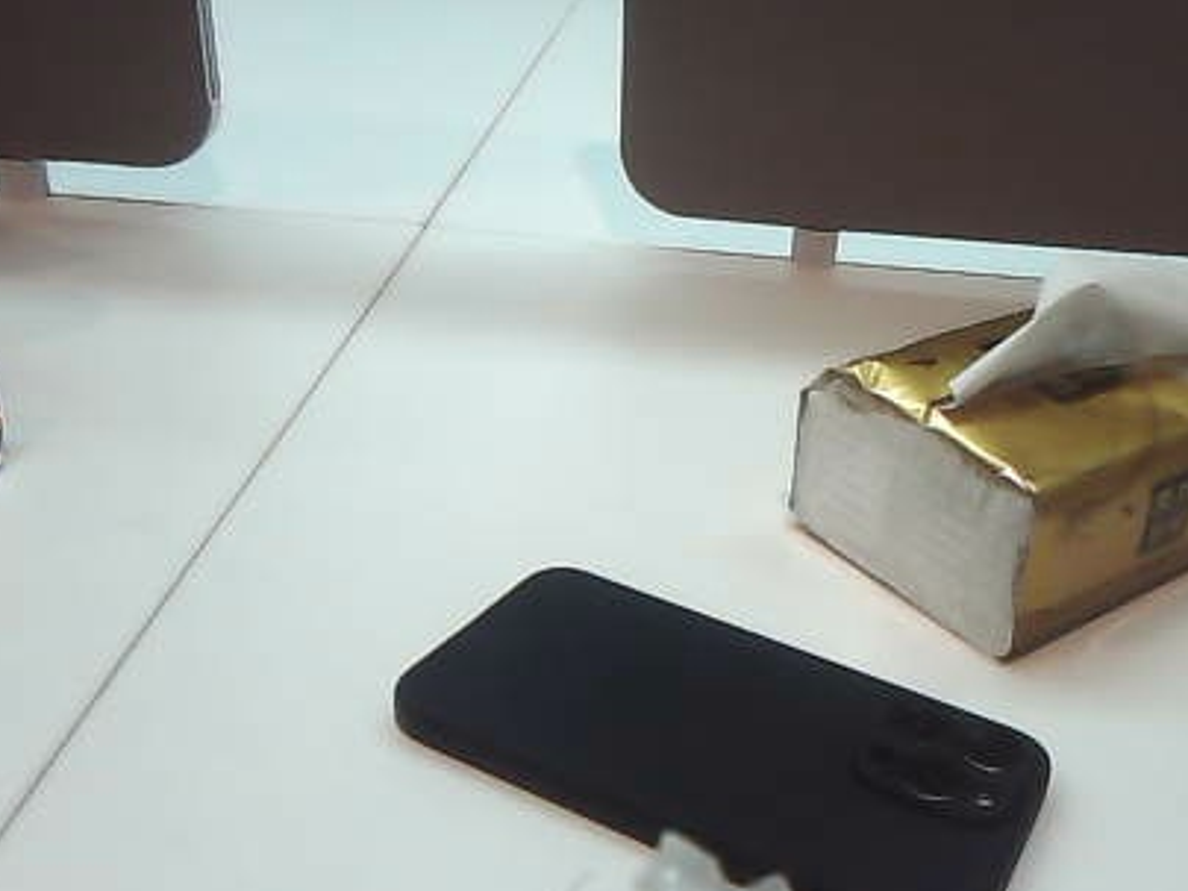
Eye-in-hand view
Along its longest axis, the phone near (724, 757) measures 162 millimeters.
